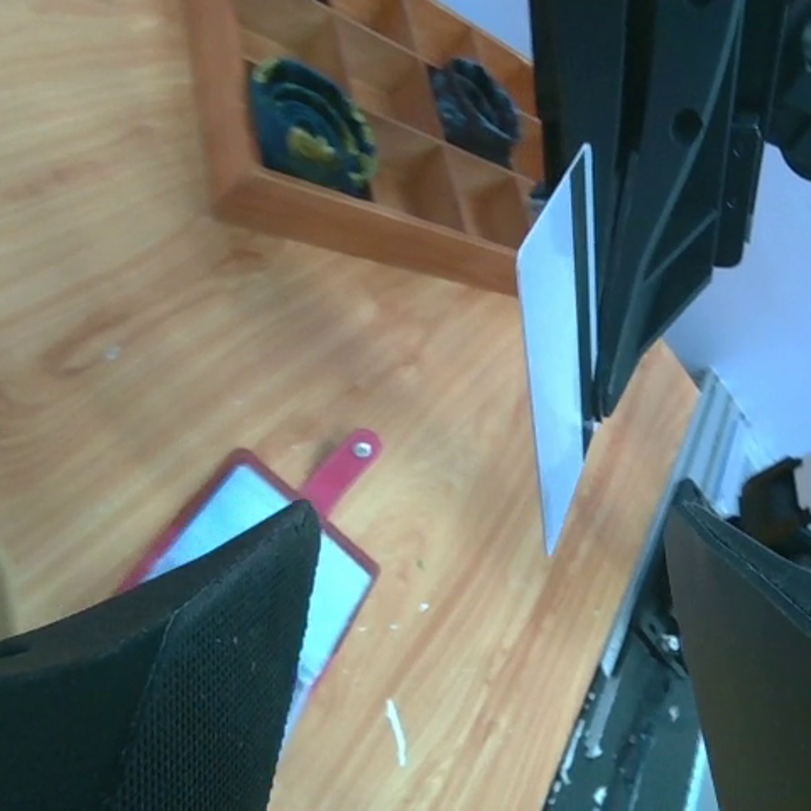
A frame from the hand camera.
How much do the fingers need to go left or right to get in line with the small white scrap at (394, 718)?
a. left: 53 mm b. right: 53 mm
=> a.
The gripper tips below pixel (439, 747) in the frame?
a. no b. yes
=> a.
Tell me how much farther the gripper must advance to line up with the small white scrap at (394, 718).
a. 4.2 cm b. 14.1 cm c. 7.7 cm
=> a.
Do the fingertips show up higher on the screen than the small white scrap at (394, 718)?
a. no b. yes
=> b.
